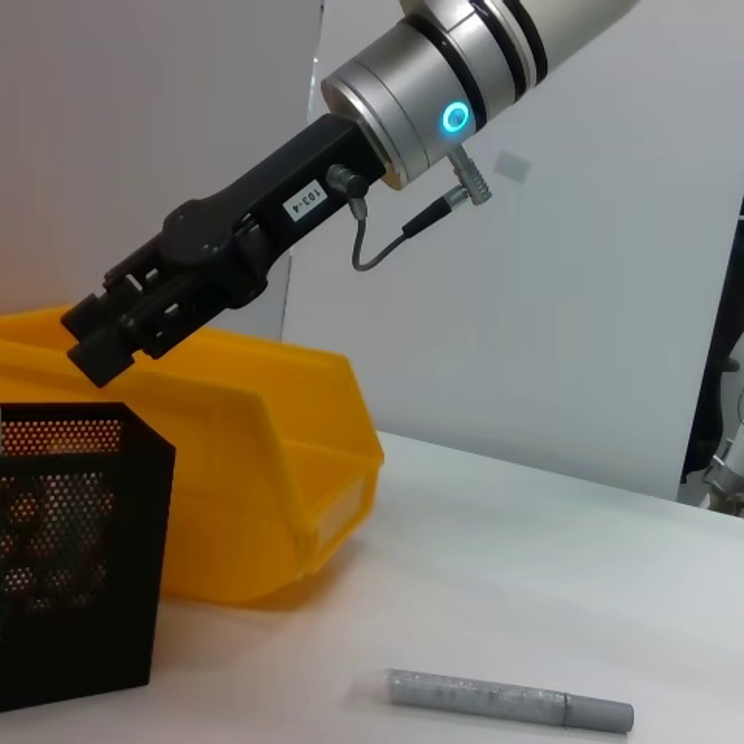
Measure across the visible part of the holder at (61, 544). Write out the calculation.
Actual span ≈ 12.9 cm
Edge pixels: (67, 403), (67, 699)
Span in pixels = 699 − 403 = 296 px
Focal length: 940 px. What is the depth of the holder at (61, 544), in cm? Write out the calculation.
Distance from the camera = focal length × actual span / span in pixels = 940 × 12.9 / 296 = 41.0 cm
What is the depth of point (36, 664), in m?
0.386
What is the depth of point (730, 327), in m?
2.224
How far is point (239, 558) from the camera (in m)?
0.488
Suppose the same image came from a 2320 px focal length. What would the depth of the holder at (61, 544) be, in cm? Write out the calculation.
Distance from the camera = focal length × actual span / span in pixels = 2320 × 12.9 / 296 = 101.1 cm
